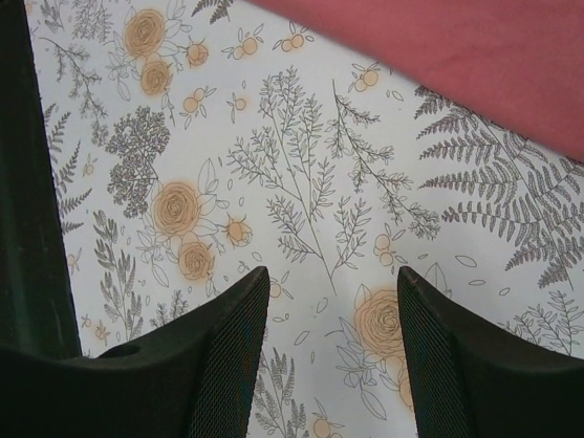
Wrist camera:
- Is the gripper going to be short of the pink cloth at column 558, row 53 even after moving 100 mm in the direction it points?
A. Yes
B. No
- A
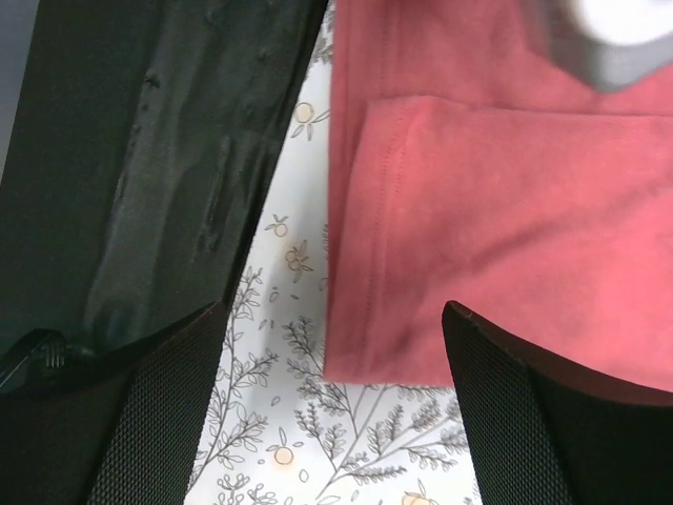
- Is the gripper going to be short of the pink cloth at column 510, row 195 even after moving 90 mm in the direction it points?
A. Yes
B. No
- B
